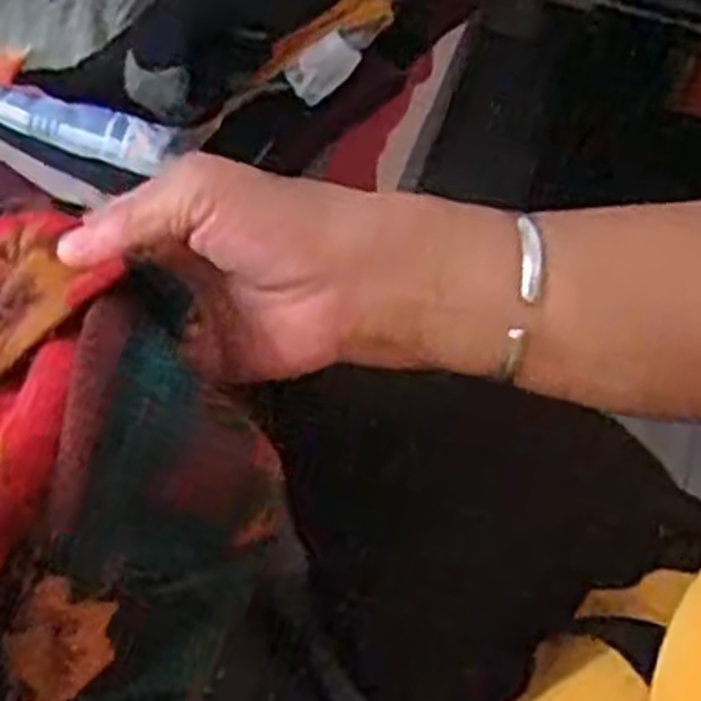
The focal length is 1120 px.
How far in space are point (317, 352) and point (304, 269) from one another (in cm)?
3.4

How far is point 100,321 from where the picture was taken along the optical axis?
1.178 feet

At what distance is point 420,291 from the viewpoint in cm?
39.7

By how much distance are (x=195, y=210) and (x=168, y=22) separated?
0.15m

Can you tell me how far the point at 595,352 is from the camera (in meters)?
0.41

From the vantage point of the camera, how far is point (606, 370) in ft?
1.35

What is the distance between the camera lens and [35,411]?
348 mm

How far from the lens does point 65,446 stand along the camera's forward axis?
1.143ft

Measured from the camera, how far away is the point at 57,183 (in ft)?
1.79

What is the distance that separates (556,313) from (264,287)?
0.342 ft

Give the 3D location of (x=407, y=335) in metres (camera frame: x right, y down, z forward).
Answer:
(0.020, -0.006, 0.401)

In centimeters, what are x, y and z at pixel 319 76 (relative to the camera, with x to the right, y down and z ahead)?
(-1.5, -13.5, 53.7)

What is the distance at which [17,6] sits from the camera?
1.644 ft

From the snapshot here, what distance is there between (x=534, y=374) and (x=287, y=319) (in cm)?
9.2

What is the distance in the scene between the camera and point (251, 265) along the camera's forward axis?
386 millimetres

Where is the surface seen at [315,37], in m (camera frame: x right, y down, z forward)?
(-0.018, -0.157, 0.545)
